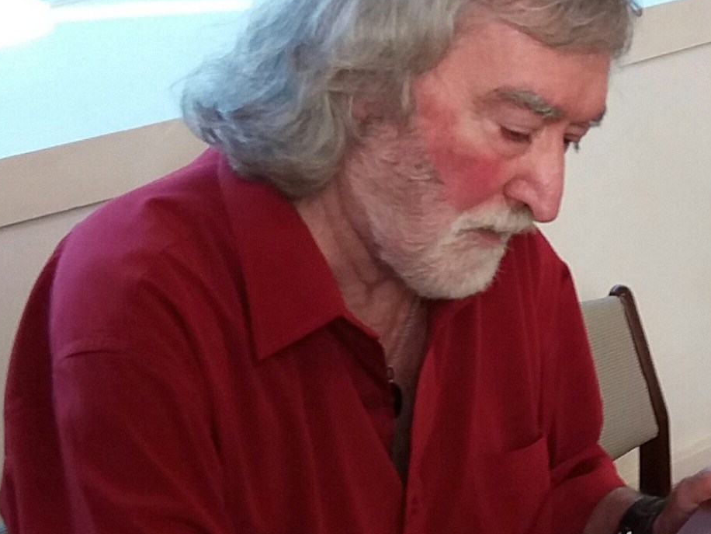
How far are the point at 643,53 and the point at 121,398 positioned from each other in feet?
4.41

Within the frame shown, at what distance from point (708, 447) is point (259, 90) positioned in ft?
4.51

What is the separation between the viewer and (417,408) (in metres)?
1.36

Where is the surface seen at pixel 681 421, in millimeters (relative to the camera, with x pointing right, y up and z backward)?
(520, -246, -2461)

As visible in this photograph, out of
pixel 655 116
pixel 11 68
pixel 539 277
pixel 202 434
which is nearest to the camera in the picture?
pixel 202 434

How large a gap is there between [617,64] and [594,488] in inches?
16.7

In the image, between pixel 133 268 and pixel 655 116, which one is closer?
pixel 133 268

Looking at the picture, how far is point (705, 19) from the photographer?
2.37 m

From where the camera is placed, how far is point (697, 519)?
1299mm

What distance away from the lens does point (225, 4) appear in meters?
2.12

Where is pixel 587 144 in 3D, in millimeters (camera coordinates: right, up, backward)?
(340, 180, -2272)

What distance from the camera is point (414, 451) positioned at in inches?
52.7

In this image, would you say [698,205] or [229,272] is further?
[698,205]

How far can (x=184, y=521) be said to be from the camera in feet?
3.86

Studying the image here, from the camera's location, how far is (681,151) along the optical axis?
2.41m

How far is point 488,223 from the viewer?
4.33 ft

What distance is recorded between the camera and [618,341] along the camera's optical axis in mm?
1950

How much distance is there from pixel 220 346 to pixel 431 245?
0.20 metres

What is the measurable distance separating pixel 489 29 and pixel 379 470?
38 cm

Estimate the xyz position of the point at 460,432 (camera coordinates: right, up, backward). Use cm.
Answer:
(9, -15, -140)

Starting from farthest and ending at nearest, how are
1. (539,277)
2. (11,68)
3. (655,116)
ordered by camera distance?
(655,116) → (11,68) → (539,277)

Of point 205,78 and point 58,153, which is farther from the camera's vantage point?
point 58,153

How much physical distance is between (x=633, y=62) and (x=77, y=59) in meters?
0.83
